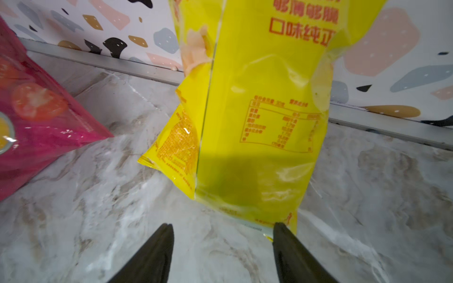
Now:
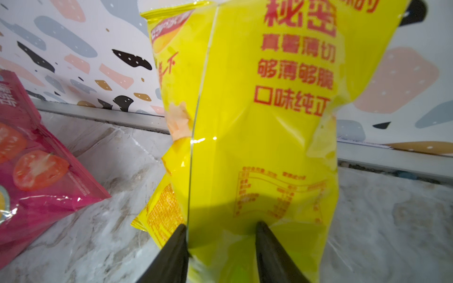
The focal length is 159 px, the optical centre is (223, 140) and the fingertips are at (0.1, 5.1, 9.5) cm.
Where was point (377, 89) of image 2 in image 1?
[366, 51]
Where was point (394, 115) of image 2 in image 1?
[375, 78]
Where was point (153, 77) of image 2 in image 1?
[153, 17]
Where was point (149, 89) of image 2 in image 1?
[147, 32]
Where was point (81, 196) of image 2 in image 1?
[84, 133]
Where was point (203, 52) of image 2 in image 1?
out of view
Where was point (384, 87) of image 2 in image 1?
[373, 49]
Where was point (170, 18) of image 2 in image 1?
out of view
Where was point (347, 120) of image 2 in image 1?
[336, 81]
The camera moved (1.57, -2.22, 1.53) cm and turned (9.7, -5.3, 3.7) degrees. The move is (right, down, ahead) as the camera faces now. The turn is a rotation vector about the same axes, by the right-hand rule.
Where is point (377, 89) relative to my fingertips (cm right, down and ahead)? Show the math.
In image 1: (366, 51)
Lens distortion: small, but non-square pixels can throw off triangulation
Estimated depth ≈ 12.9 cm
Right of the camera ≈ 12.6 cm
Down from the camera ≈ -3.8 cm
From the fingertips = (right, down, depth) − fingertips = (12.6, -3.8, 12.9) − (0.1, 5.1, 9.5) = (12.5, -8.9, 3.4) cm
Would closing now pinch that exact spot? no
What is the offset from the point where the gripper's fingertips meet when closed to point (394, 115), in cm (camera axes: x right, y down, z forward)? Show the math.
In image 1: (375, 78)
Lens distortion: small, but non-square pixels can throw off triangulation
Estimated depth ≈ 14.4 cm
Right of the camera ≈ 15.6 cm
Down from the camera ≈ -2.1 cm
From the fingertips = (right, down, depth) − fingertips = (15.6, -2.1, 14.4) − (0.1, 5.1, 9.5) = (15.5, -7.2, 4.9) cm
Would closing now pinch that exact spot? no
